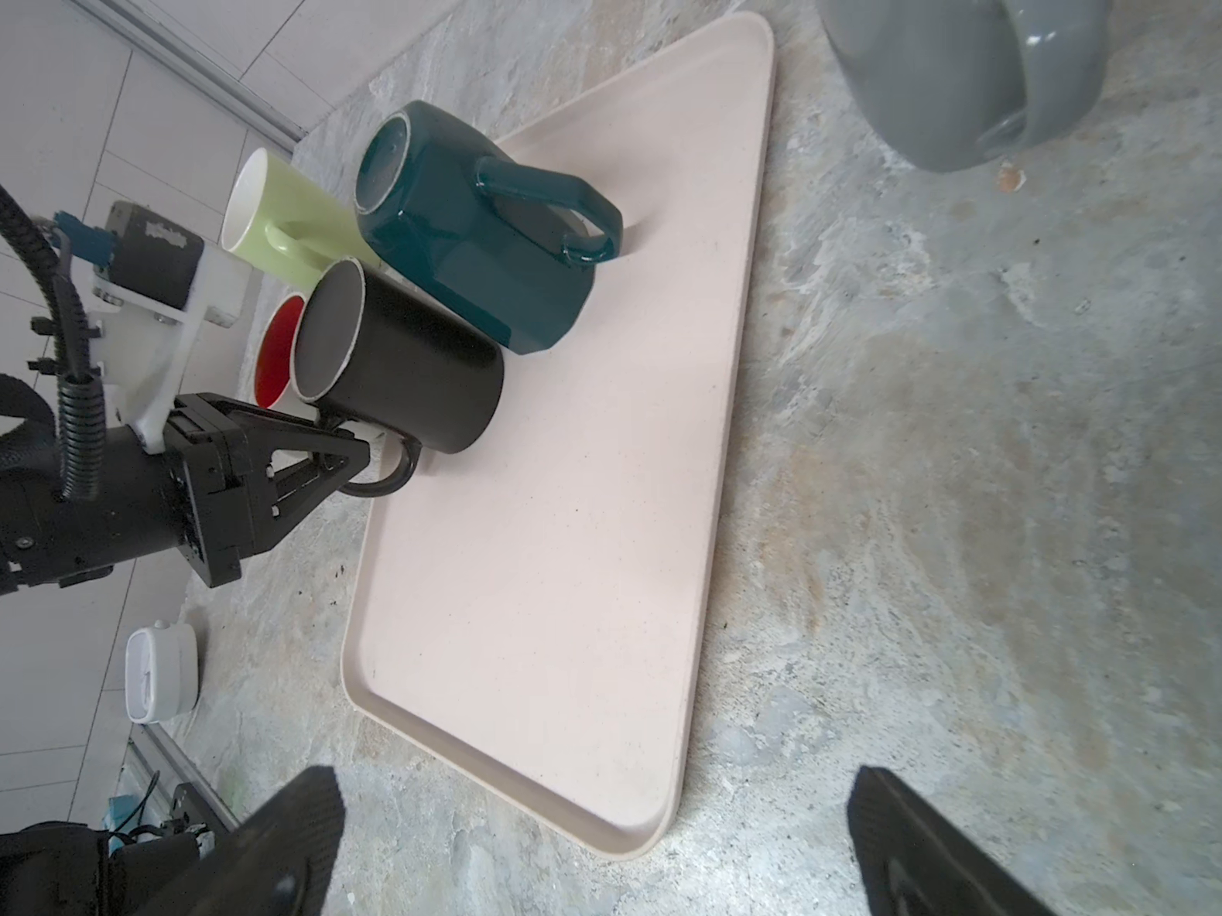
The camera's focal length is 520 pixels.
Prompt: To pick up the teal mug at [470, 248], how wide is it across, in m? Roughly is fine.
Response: 0.07

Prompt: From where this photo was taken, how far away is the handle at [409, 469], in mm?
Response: 347

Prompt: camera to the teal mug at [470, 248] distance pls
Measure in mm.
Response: 259

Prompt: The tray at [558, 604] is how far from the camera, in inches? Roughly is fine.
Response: 11

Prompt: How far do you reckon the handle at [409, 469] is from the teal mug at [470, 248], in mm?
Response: 146

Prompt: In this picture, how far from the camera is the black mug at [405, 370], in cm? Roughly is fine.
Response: 30

